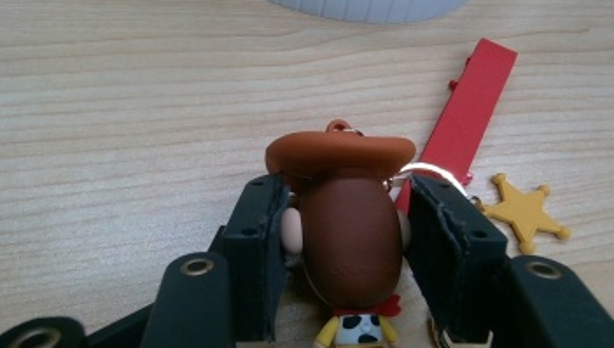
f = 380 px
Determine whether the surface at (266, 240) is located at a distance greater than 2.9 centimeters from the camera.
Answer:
yep
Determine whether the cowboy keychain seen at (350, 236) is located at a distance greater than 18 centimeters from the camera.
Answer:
nope
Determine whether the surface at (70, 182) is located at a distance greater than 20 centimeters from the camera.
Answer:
nope
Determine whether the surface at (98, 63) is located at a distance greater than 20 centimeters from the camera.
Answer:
nope
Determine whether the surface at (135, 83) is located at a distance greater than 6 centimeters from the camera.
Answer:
yep
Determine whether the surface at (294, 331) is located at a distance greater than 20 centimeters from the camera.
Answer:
nope
